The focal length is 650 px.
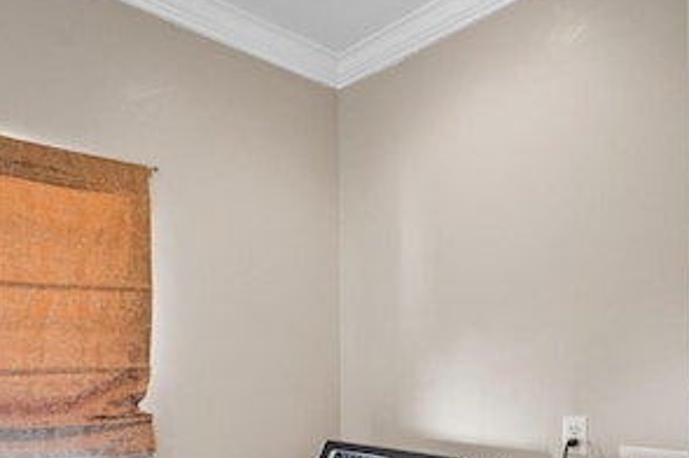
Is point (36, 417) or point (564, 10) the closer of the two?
point (36, 417)

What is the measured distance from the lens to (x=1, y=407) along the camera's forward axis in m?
1.75

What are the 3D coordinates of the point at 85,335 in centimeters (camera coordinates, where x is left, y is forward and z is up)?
(83, 197, -34)

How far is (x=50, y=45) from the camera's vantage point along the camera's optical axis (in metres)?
2.12

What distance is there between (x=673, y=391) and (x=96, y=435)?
5.73ft

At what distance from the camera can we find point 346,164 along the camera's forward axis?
295 centimetres

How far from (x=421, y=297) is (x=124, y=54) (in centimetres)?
140

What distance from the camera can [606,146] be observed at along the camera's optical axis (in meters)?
2.17

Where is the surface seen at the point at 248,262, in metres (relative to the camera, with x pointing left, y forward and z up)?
(0.39, 2.53, -0.14)

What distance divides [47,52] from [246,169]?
2.69ft

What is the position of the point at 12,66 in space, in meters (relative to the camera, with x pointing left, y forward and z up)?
(1.03, 2.01, 0.49)

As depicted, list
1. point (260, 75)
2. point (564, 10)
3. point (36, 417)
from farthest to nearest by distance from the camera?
point (260, 75) > point (564, 10) > point (36, 417)

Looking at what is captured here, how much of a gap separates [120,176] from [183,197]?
263mm

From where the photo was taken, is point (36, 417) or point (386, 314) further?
point (386, 314)

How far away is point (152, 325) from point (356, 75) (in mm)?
1440

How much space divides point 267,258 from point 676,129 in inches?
57.0

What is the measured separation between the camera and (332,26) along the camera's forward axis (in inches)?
108

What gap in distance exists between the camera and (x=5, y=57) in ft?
6.57

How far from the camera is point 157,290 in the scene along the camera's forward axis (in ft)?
7.31

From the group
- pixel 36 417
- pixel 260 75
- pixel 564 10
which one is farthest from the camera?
pixel 260 75

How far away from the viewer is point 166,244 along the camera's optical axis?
90.0 inches

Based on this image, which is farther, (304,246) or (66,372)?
(304,246)

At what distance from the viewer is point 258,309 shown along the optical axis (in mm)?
2534
